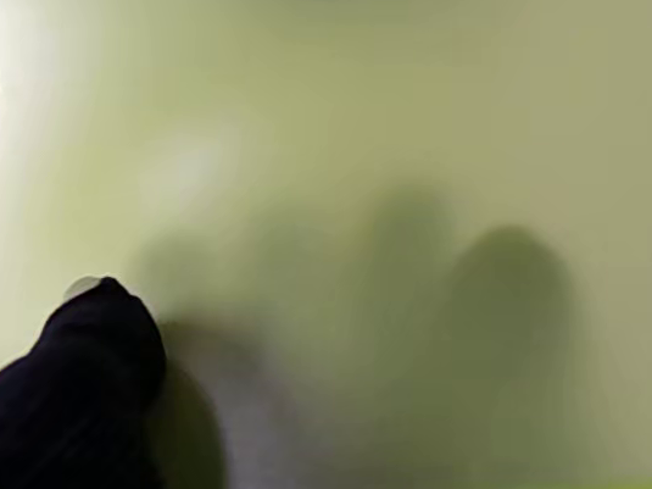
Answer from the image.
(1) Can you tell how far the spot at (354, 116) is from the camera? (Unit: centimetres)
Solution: ~13.1 cm.
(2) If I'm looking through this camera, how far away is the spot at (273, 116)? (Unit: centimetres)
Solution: ~13.8 cm.
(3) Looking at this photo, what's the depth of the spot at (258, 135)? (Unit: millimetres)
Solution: ~137 mm.
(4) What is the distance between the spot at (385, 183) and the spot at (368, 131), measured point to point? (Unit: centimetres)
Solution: ~1.2 cm.
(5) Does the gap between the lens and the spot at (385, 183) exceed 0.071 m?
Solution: Yes.
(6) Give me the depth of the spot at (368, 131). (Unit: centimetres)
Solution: ~12.8 cm.
